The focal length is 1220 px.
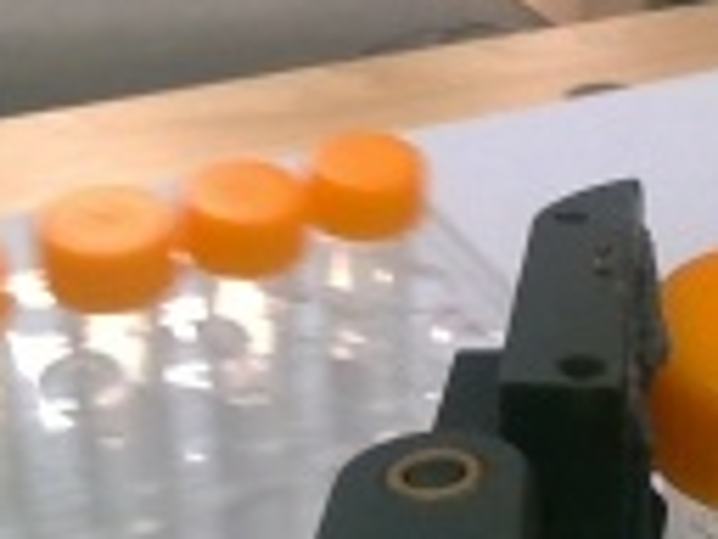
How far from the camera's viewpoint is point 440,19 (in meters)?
2.263

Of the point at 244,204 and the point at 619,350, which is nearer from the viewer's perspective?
the point at 619,350

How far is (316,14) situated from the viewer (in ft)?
7.377

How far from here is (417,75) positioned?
1.852ft

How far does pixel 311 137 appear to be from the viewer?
1.675 ft

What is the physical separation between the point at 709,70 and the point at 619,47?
47 mm

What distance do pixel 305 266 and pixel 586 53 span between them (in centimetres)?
40.0

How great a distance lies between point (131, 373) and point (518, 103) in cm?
35.6

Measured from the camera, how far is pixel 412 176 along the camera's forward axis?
0.722ft

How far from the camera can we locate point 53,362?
25.2 cm

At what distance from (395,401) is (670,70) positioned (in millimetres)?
384

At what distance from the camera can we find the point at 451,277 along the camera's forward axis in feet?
0.914

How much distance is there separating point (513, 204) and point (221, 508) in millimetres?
229

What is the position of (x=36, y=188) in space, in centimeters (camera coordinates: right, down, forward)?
(-11.1, -2.9, 47.5)

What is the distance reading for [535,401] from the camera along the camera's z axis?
0.255 ft

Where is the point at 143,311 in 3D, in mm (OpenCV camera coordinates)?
(-32, 7, 204)

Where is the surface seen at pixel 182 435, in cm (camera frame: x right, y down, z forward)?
(-3.0, 3.0, 23.3)

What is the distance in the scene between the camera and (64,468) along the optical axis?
230 millimetres
